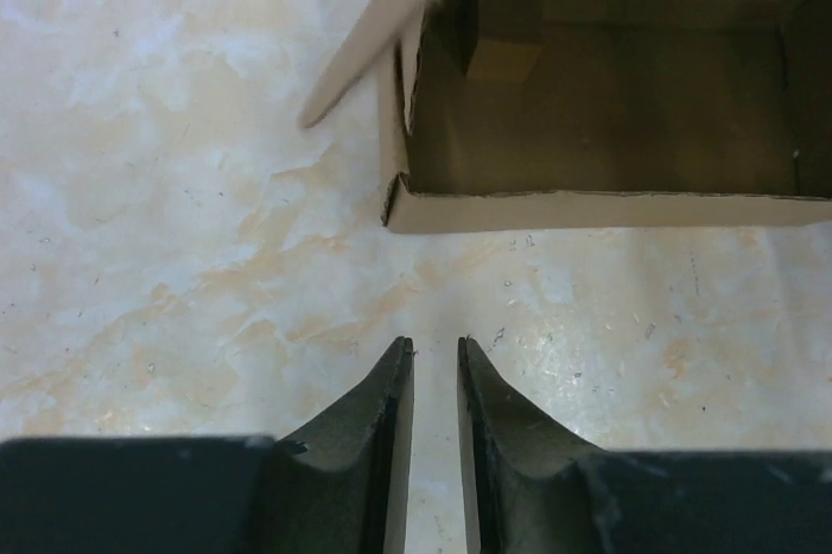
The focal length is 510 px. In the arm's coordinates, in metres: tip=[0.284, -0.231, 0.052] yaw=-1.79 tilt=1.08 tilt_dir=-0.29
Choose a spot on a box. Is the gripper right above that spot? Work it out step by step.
Box: pixel (584, 113)
Where the gripper would land: (421, 359)
Gap right in the picture ≈ 0.064 m
Gap up in the picture ≈ 0.099 m
Picture right, in the arm's axes = (cos(yaw), sin(yaw)) = (cos(-1.79), sin(-1.79)) = (-0.217, -0.976)
Picture up, in the arm's axes = (-sin(yaw), cos(yaw)) = (0.976, -0.217)
Move = gap right * picture right + gap up * picture up = 0.064 * (-0.217, -0.976) + 0.099 * (0.976, -0.217) = (0.083, -0.084) m
Target = tip + move = (0.284, -0.231) + (0.083, -0.084) = (0.367, -0.315) m
Distance to move = sqrt(0.083^2 + (-0.084)^2) = 0.118 m
Lined up (within 0.02 m)? 0.118 >= 0.02, so no
